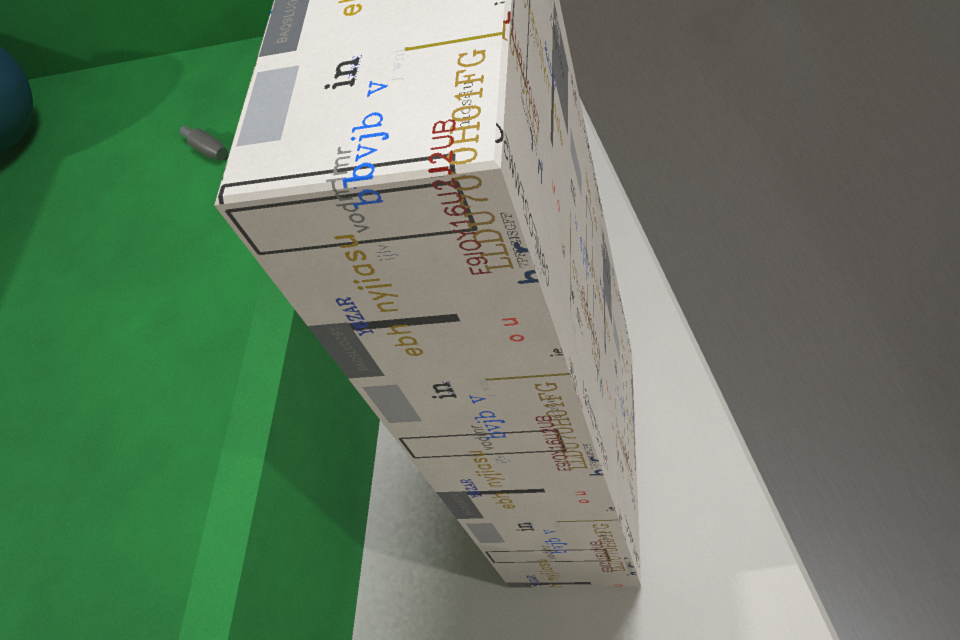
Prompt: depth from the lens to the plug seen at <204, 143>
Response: About 41.1 centimetres

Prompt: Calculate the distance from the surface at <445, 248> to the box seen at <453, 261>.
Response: About 0.3 centimetres

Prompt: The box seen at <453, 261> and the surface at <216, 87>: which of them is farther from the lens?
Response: The surface at <216, 87>

